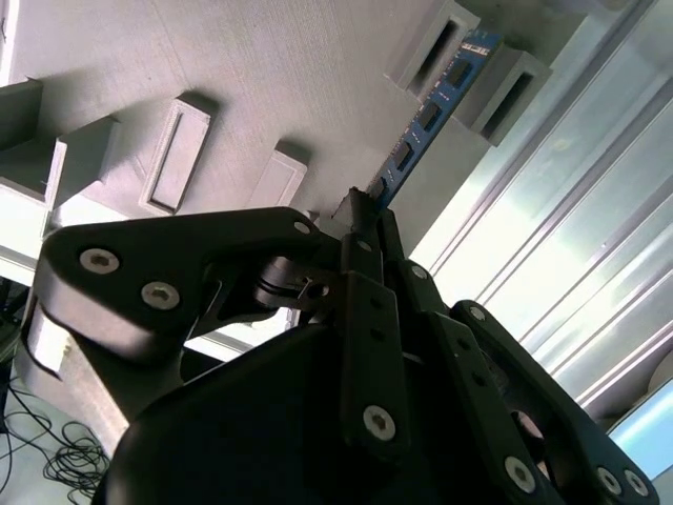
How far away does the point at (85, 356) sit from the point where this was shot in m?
0.066 m

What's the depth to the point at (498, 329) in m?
0.115 m

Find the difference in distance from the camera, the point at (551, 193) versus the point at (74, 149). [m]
0.050 m

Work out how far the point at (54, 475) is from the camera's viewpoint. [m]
1.527 m

